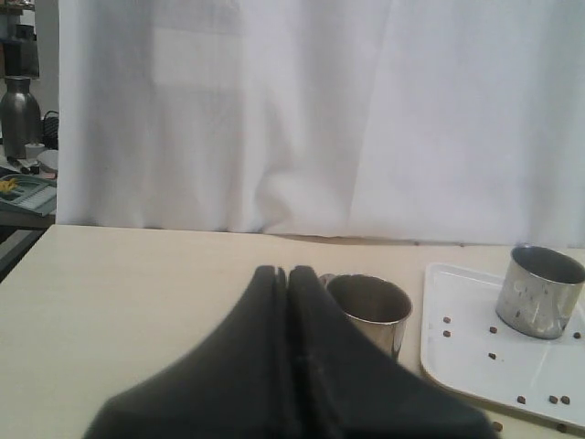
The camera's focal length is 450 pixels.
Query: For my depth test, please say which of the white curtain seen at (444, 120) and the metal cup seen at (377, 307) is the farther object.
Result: white curtain
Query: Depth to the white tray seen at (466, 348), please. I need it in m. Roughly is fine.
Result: 0.49
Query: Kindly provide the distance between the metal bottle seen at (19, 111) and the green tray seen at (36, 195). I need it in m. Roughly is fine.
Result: 0.30
